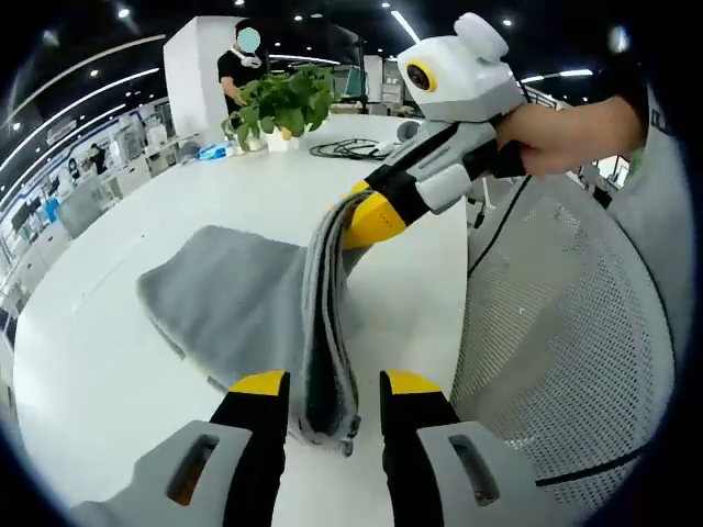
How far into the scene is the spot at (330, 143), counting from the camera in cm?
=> 77.2
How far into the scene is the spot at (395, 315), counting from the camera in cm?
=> 23.0
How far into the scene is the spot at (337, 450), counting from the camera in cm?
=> 13.7
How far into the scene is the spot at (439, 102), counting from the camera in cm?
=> 12.5
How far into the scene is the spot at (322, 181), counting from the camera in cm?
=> 48.4
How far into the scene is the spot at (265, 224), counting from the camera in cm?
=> 36.4
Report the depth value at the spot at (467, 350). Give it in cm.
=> 20.3
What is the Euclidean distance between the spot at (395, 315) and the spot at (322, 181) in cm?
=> 36.2
